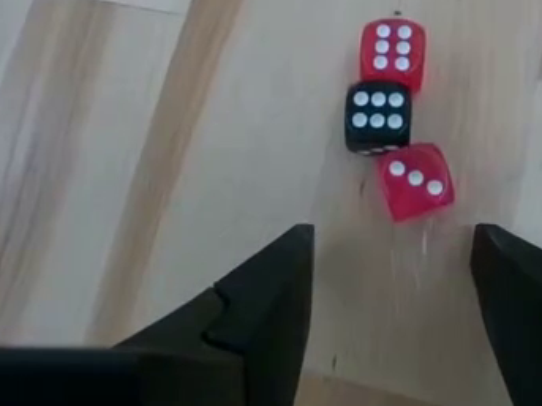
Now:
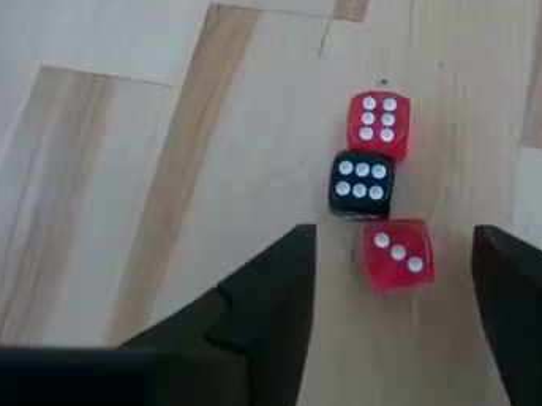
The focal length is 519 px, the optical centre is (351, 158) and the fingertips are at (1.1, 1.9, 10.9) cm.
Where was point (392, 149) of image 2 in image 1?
[408, 78]
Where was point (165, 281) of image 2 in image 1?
[167, 216]
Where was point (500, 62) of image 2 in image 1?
out of view
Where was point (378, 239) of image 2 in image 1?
[393, 167]
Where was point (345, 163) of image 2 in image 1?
[360, 94]
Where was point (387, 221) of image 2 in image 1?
[404, 148]
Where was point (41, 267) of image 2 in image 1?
[40, 198]
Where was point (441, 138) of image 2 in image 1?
[457, 70]
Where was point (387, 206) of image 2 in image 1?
[407, 135]
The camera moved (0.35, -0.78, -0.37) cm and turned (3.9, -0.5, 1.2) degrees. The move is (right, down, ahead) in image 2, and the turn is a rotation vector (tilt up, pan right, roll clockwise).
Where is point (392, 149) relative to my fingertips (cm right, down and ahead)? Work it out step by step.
Match in image 1: (408, 78)
Lens distortion: small
Corrected for the turn = (408, 78) rotated by (-3.9, 0.5, -1.2) degrees = (411, 113)
Shift in y = 113 - 149 = -36 px
Pixels from centre = 113 - 158 = -45 px
Depth = (focal length · move down - pixels from centre · move ahead) / shift = (519 · (-0.78) - (-45) · (-0.37)) / (-36) = (-404.82 - 16.65) / (-36) = -421.47 / (-36) = 11.7 cm
Right of the camera = (x - centre x) · depth / focal length = (392 - 351) · 11.7 / 519 = 0.9 cm
Down from the camera = (y - centre y) · depth / focal length = (149 - 158) · 11.7 / 519 = -0.2 cm
From the fingertips = (right, down, depth) - fingertips = (0.9, -0.2, 11.7) - (1.1, 1.9, 10.9) = (-0.2, -2.1, 0.8) cm
Is that point where the fingertips would close? maybe
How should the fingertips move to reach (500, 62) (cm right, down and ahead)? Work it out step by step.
Match in image 1: out of view, so can't triangulate
Depth by eye ≈ 12.9 cm
Right of the camera = (x - centre x) · depth / focal length = (500 - 351) · 12.9 / 519 = 3.7 cm
Down from the camera = (y - centre y) · depth / focal length = (62 - 158) · 12.9 / 519 = -2.4 cm
From the fingertips = (right, down, depth) - fingertips = (3.7, -2.4, 12.9) - (1.1, 1.9, 10.9) = (2.6, -4.3, 2.0) cm
Is that point where the fingertips would close? no
